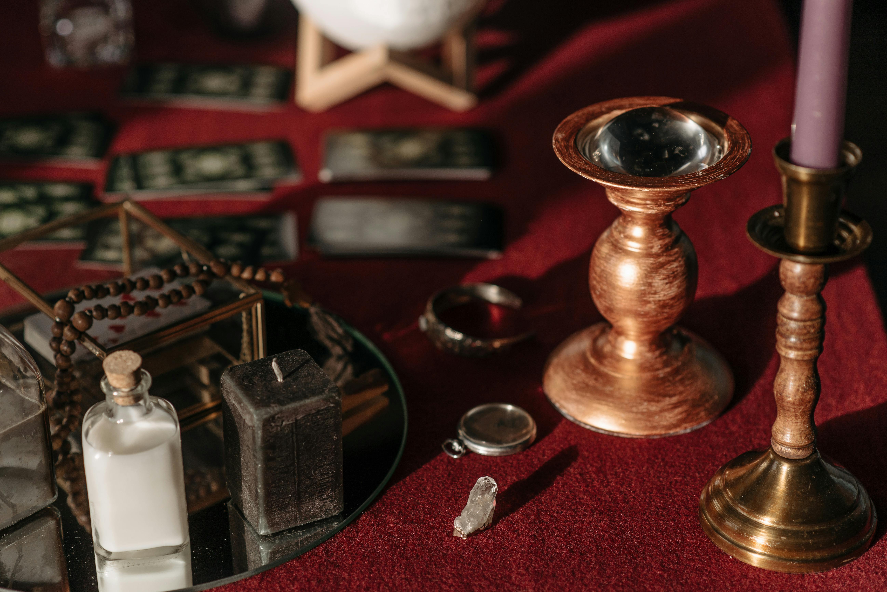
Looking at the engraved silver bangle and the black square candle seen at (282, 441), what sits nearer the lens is the black square candle.
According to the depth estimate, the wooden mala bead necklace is sixty-nine centimetres from the camera.
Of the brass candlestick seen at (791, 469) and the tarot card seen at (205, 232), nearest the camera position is the brass candlestick.
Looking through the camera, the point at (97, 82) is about one hundred ten centimetres away.
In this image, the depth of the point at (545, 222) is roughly ninety-one centimetres.
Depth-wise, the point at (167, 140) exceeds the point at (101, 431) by forty centimetres.
